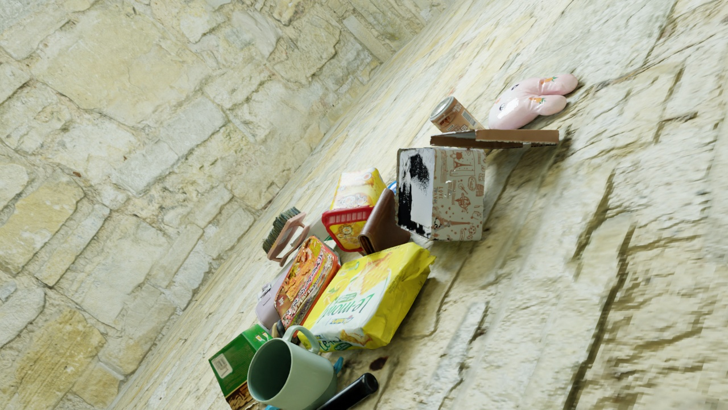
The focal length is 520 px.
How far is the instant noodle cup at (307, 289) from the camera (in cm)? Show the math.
Opposite edges: (328, 247), (280, 322)
Real size ≈ 16.9 cm
Apparent size = √((328 − 280)² + (322 − 247)²) = 89 px
Distance = focal length × real size / apparent size = 520 × 16.9 / 89 = 98.7 cm
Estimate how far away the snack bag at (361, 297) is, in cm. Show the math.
Opposite edges: (404, 243), (339, 351)
Real size ≈ 19.0 cm
Apparent size = √((404 − 339)² + (351 − 243)²) = 126 px
Distance = focal length × real size / apparent size = 520 × 19.0 / 126 = 78.4 cm
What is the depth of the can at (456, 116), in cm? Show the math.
Opposite edges: (448, 96), (480, 129)
Real size ≈ 8.2 cm
Apparent size = √((480 − 448)² + (129 − 96)²) = 46 px
Distance = focal length × real size / apparent size = 520 × 8.2 / 46 = 92.7 cm
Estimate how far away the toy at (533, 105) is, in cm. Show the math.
Opposite edges: (488, 117), (578, 81)
Real size ≈ 16.1 cm
Apparent size = √((578 − 488)² + (117 − 81)²) = 97 px
Distance = focal length × real size / apparent size = 520 × 16.1 / 97 = 86.3 cm
